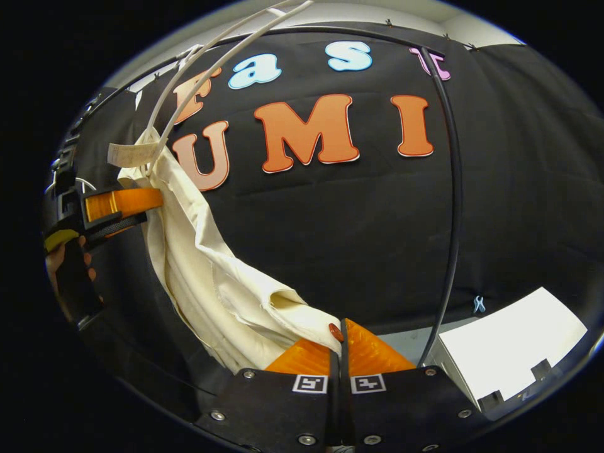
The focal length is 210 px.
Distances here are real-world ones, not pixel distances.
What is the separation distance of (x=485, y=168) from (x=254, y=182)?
954 millimetres

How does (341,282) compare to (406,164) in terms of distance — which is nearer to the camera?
(406,164)

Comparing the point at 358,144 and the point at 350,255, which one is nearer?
the point at 358,144

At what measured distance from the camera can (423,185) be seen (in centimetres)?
61.3

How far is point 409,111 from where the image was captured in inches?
21.32

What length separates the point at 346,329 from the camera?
0.117 metres

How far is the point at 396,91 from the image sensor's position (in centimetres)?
52.8

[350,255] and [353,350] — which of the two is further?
[350,255]

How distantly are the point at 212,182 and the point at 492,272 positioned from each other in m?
1.424

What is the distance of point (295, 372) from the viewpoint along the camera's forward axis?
0.239ft

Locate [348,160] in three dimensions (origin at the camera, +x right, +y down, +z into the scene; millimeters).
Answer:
(151, -259, 638)

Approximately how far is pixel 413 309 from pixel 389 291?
0.191 m

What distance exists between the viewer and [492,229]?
60.3 cm

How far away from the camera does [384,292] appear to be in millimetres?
747

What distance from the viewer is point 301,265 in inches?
30.38

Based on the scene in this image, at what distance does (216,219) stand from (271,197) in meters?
0.270

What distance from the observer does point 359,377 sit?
0.197 feet

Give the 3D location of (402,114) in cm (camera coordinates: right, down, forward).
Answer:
(33.9, -46.8, 55.3)

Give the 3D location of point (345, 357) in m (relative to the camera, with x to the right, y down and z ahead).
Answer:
(0.020, 0.080, 0.084)

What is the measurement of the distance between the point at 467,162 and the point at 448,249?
427 mm

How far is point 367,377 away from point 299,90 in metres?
0.840
